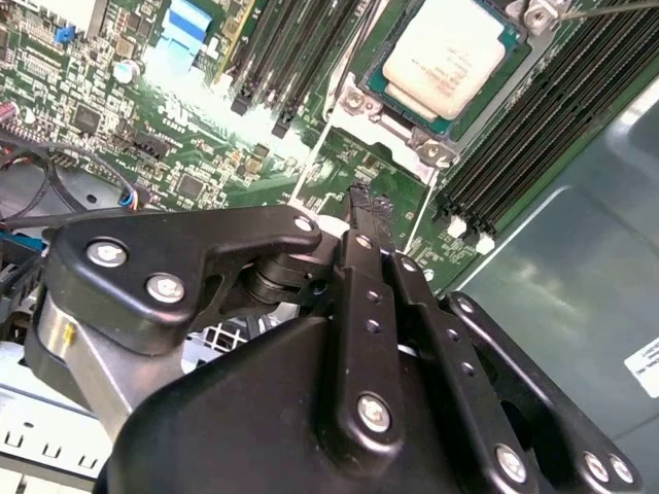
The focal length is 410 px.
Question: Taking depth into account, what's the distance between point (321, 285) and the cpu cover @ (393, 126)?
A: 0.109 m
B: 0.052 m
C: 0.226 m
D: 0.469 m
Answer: A

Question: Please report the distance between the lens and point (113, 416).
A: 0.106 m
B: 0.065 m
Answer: B

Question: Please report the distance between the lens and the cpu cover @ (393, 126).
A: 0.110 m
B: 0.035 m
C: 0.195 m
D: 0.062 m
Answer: C

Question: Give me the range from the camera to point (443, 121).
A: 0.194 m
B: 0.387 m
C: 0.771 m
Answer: A

